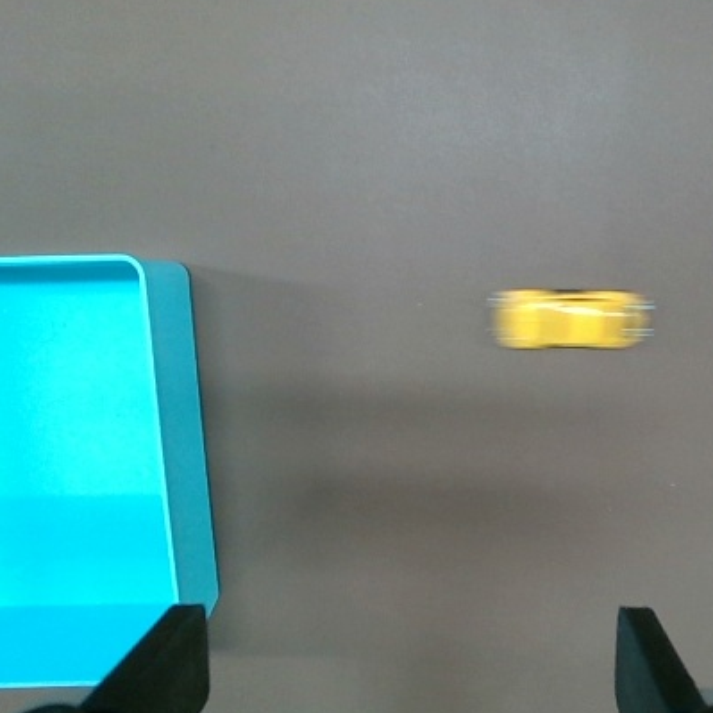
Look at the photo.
The car located at x=574, y=322 is the target. Which way does the bin located at x=177, y=442 have to move in the image to reach it, right or left?
=> right
To reach the bin located at x=177, y=442 in this image, which way should the car located at x=574, y=322 go vertically?
=> down
Along the gripper's pointing axis, does a displacement of 200 mm bring the fingertips beyond the plane level with the bin located at x=177, y=442?
=> no
Would going 950 mm forward leave the gripper's fingertips short of the car located at x=574, y=322?
=> no
